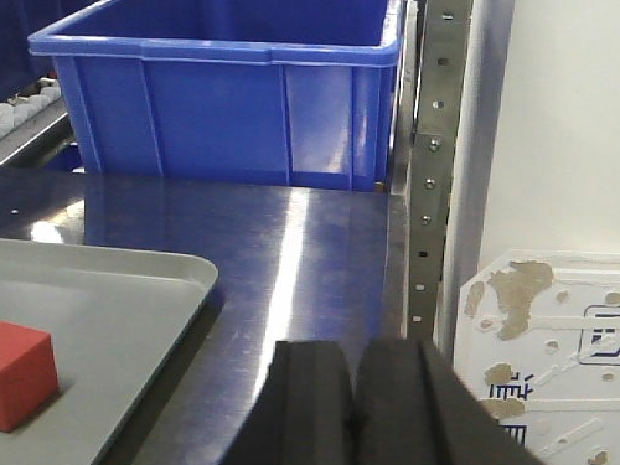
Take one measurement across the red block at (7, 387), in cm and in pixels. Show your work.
Actual span ≈ 5.6 cm
Opposite edges: (7, 323), (7, 430)
Span in pixels = 430 − 323 = 107 px
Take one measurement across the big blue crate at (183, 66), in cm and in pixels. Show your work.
Actual span ≈ 33.1 cm
Opposite edges: (55, 59), (393, 79)
Span in pixels = √((393 − 55)² + (79 − 59)²) = 339 px
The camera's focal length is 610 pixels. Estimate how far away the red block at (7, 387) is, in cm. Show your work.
Depth = focal length × actual span / span in pixels = 610 × 5.6 / 107 = 31.9 cm
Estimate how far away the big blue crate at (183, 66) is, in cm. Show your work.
Depth = focal length × actual span / span in pixels = 610 × 33.1 / 339 = 59.6 cm
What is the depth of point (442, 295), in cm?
110.0
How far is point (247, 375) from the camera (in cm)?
37.2
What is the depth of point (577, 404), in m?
0.964
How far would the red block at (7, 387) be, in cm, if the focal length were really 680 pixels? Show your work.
Depth = focal length × actual span / span in pixels = 680 × 5.6 / 107 = 35.6 cm
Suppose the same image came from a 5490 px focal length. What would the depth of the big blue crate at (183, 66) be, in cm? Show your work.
Depth = focal length × actual span / span in pixels = 5490 × 33.1 / 339 = 536.0 cm
